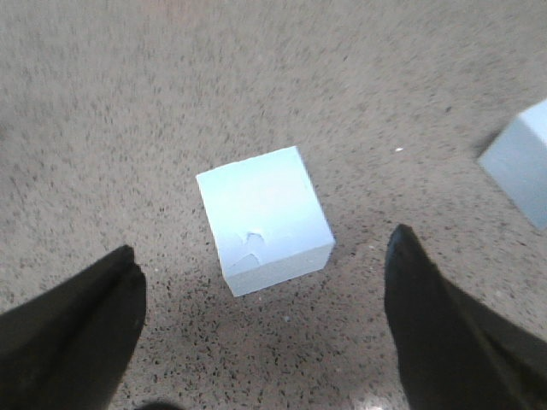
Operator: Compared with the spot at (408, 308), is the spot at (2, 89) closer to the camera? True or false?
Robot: False
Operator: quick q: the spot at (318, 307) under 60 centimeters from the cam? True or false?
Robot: True
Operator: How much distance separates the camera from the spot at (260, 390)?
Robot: 24.0 centimeters
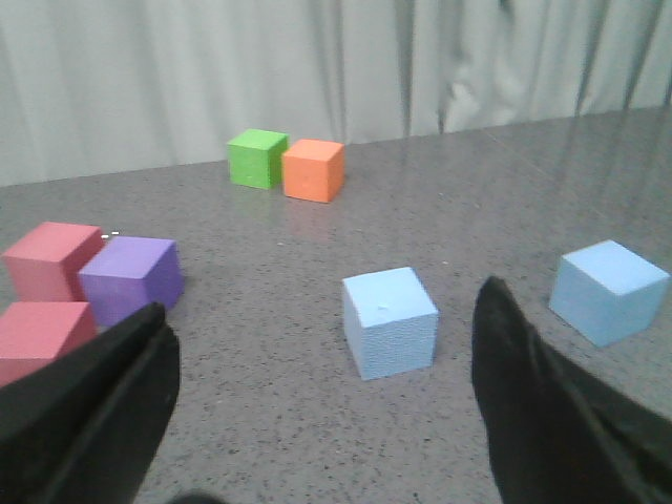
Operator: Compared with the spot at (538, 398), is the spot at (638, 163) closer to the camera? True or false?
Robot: False
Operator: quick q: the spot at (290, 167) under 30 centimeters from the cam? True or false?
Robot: False
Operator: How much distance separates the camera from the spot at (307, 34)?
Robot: 72.5 centimeters
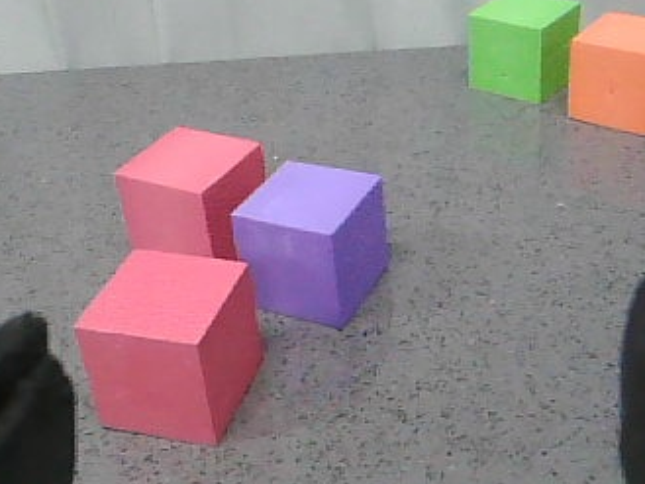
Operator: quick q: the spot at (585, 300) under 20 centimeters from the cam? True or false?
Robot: False
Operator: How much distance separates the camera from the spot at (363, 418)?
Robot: 45.2 centimeters
